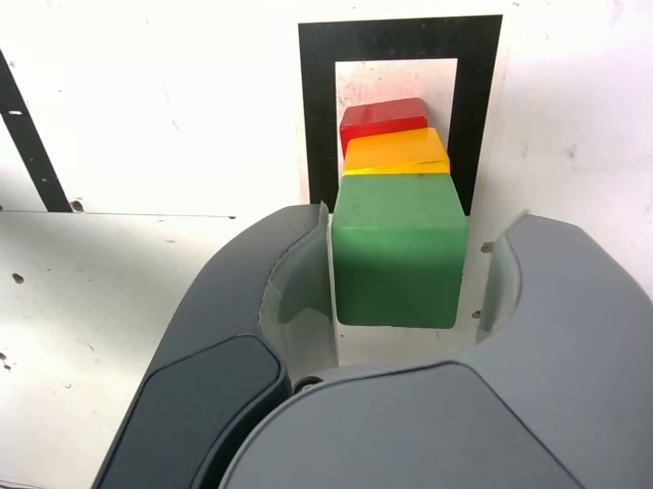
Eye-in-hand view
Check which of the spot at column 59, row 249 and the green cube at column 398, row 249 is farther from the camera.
spot at column 59, row 249
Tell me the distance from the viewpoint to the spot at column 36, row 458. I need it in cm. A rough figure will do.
48
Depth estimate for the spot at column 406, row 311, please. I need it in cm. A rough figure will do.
12
